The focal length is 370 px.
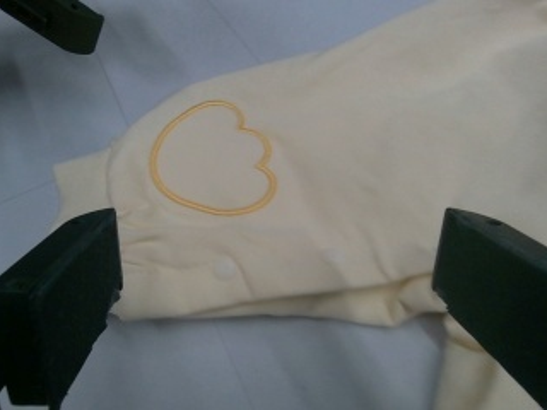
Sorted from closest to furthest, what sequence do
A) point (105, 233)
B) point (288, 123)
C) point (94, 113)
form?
point (105, 233) < point (288, 123) < point (94, 113)

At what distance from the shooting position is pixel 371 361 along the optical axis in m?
0.145

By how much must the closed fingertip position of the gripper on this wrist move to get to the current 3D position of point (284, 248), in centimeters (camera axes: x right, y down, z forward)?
(0.5, 1.1, 4.0)

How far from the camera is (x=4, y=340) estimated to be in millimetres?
58

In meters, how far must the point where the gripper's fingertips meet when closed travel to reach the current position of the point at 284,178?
0.062

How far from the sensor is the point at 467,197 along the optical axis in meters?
0.167

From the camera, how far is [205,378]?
0.144 meters

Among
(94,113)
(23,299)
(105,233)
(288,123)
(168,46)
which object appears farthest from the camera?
(168,46)

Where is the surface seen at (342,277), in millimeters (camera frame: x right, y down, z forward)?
(26, 28, 147)

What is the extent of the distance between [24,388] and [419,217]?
147mm

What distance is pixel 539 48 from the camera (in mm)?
210

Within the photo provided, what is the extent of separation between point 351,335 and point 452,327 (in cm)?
3.6

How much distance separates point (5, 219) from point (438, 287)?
20.3 cm

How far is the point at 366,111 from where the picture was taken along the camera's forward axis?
0.193 m

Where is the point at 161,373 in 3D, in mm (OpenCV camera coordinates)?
(-45, 67, 145)

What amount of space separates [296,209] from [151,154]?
7.3cm

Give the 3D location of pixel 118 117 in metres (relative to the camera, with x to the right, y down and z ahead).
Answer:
(-0.095, -0.054, 0.220)

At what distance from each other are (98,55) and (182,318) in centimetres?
20.0

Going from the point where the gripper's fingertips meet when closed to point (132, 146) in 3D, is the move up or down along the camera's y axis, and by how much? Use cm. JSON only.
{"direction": "up", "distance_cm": 3.5}

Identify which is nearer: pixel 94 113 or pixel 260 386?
pixel 260 386

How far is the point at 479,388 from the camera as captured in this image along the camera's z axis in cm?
12.5

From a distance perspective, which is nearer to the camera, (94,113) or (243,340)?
(243,340)

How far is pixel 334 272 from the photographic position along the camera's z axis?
148 millimetres

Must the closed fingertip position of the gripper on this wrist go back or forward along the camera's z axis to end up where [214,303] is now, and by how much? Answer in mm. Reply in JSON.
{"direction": "forward", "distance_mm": 29}

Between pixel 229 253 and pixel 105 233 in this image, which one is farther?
pixel 229 253

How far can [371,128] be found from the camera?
187 mm

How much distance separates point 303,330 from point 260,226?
0.151 ft
